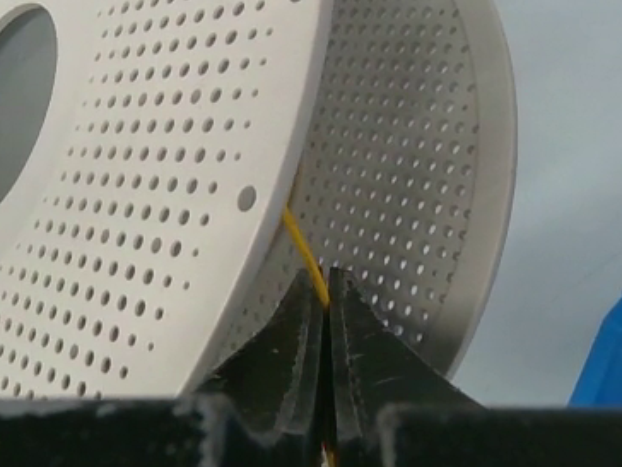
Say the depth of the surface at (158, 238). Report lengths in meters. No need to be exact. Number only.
0.10
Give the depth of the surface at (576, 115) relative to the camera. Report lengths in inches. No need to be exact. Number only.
21
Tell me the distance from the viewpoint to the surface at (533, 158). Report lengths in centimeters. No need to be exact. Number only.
52
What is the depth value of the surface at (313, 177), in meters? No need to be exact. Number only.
0.17
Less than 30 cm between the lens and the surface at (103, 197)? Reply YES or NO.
YES
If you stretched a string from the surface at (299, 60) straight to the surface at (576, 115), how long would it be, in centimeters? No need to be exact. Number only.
49
